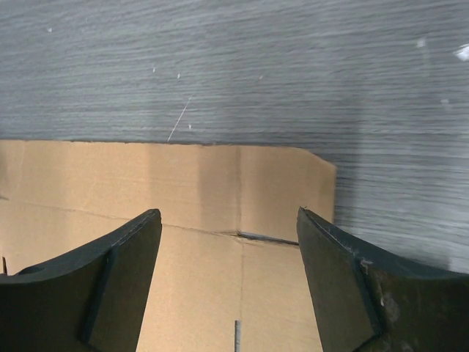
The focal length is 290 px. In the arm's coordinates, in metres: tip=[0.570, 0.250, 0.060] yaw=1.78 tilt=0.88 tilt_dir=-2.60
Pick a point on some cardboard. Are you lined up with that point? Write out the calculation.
Cardboard: pixel (67, 192)
Spot straight below the gripper: (248, 204)
Error right in the image ≈ -0.165 m
Error up in the image ≈ 0.000 m
Image right, in the arm's axes = (cos(yaw), sin(yaw)) = (cos(1.78), sin(1.78)) = (-0.208, 0.978)
Image up, in the arm's axes = (-sin(yaw), cos(yaw)) = (-0.978, -0.208)
Move = error right * image right + error up * image up = -0.165 * (-0.208, 0.978) + 0.000 * (-0.978, -0.208) = (0.034, -0.161) m
Target = tip + move = (0.570, 0.250) + (0.034, -0.161) = (0.604, 0.089) m
Distance to move = sqrt(0.034^2 + (-0.161)^2) = 0.165 m
Lined up (within 0.02 m)? 0.165 >= 0.02, so no
